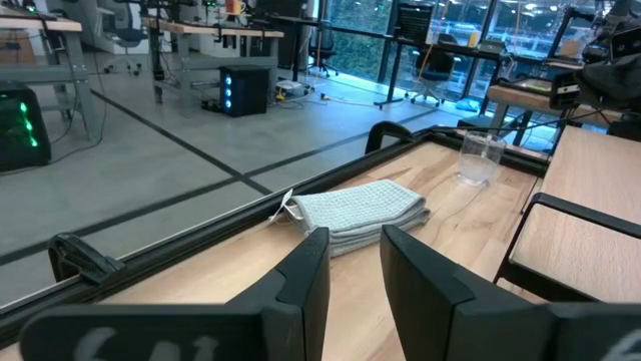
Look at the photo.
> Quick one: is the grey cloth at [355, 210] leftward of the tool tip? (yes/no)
no
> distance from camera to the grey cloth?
Around 42.2 centimetres.
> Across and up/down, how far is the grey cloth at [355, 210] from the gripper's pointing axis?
Right by 2.9 centimetres / down by 12.1 centimetres.
